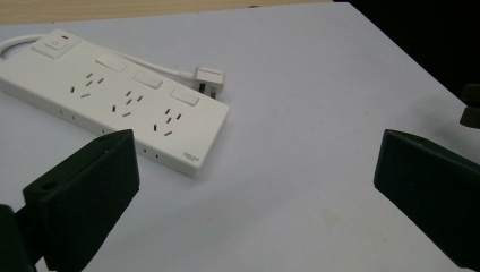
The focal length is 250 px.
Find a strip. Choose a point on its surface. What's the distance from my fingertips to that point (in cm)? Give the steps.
Where the fingertips would meet: at (262, 140), depth ≈ 11.2 cm
Strip: at (114, 102), depth ≈ 24.0 cm
Forward = object depth - fingertip depth = 24.0 - 11.2 = 12.8 cm
Right of the fingertips ≈ -13.2 cm
Down from the fingertips ≈ -3.5 cm
Distance = √(forward² + right² + down²) = √(12.8² + (-13.2)² + (-3.5)²) = 18.7 cm
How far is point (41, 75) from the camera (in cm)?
23.5
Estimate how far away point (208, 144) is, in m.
0.241
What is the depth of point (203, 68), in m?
0.279
